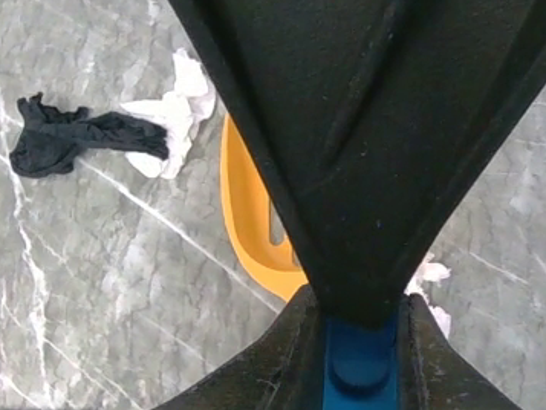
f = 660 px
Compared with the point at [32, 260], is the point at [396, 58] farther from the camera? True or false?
False
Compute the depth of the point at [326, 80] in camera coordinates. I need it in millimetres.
Around 107 mm
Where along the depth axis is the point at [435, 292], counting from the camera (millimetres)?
Around 306 mm
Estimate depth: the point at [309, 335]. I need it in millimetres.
Around 116 mm
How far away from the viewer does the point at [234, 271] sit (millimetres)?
Around 333 mm
